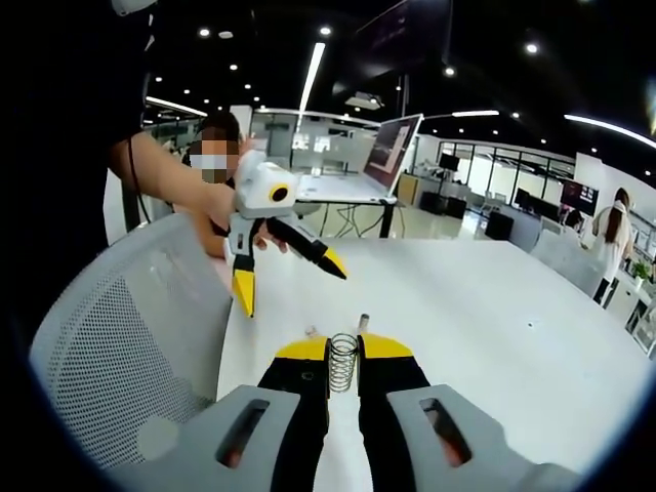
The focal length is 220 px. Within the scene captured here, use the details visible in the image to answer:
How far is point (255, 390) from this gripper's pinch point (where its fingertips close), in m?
0.075

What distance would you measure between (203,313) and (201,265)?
0.074 meters

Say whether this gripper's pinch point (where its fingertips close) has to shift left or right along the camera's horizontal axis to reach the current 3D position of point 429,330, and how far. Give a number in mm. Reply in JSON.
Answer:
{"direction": "right", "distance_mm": 156}

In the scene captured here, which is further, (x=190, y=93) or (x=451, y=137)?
(x=451, y=137)

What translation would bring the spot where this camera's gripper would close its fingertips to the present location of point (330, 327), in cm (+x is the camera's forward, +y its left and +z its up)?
(19.5, 1.5, -7.3)

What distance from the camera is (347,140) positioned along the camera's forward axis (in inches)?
207.53

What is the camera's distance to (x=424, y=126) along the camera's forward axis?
515.5 cm

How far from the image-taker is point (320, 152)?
5.367 m

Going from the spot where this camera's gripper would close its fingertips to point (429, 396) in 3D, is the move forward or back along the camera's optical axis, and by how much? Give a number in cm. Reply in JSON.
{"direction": "back", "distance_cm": 7.3}

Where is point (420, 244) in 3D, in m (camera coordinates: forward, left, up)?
(0.714, -0.288, -0.011)

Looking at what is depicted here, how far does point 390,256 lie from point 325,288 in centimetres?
24.6

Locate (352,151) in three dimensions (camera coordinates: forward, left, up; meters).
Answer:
(5.359, -0.385, 2.364)

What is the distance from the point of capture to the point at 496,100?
9.398ft

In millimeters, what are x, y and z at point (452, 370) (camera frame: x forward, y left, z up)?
(246, -170, -191)

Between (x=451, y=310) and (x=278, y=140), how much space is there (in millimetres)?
5945

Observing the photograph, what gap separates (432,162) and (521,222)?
114.32 inches

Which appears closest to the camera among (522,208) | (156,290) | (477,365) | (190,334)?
(156,290)

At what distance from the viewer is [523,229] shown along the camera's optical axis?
10.740ft

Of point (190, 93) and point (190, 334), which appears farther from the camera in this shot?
point (190, 93)

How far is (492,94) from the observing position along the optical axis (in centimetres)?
273.0

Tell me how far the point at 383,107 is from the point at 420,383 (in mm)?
6131

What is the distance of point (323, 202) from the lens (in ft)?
1.754

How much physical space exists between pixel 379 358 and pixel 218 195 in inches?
11.44

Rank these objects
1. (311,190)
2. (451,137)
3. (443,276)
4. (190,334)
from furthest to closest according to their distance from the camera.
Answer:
(451,137) > (311,190) > (443,276) > (190,334)

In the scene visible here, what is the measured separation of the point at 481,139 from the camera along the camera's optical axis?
4.591 m

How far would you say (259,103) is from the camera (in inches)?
189.76

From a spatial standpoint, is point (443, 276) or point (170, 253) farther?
point (443, 276)
